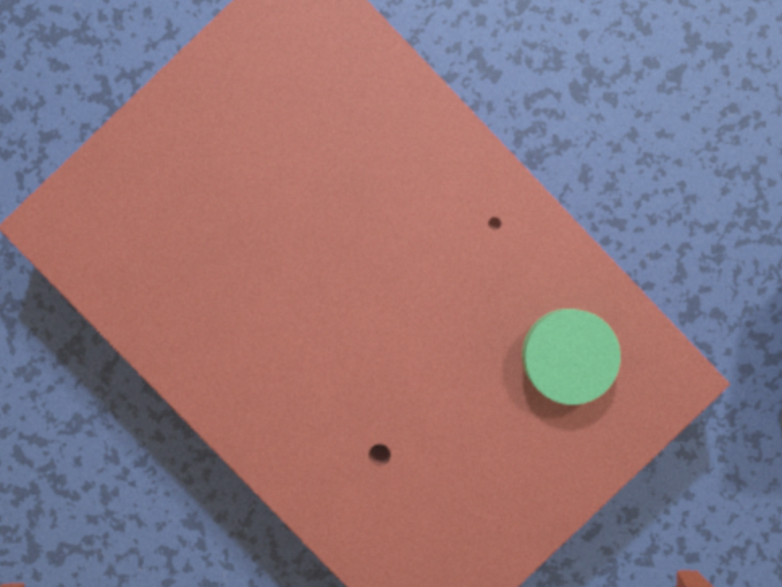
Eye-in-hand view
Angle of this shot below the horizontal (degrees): 88°
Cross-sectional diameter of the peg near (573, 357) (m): 0.032 meters
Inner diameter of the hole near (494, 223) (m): 0.005 meters
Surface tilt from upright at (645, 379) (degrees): 90°
